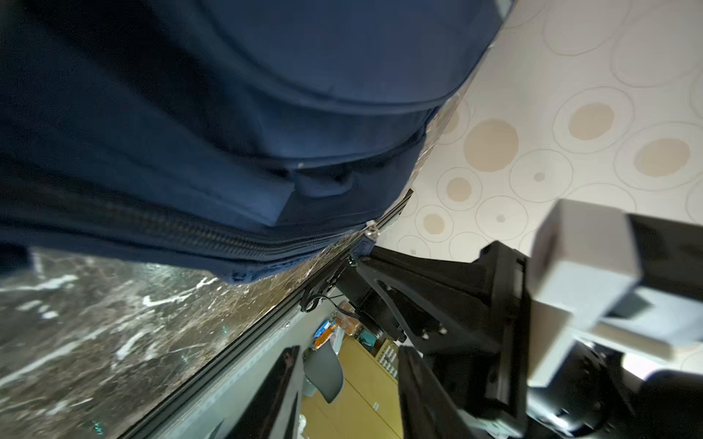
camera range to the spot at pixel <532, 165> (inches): 20.0
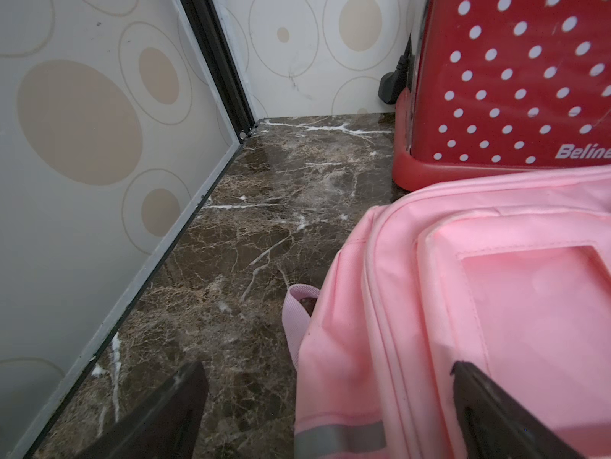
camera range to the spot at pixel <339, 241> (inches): 9.3
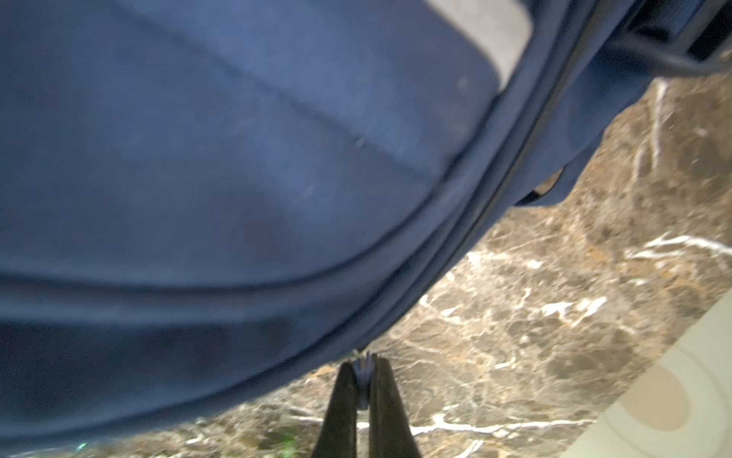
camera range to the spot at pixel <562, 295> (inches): 6.8
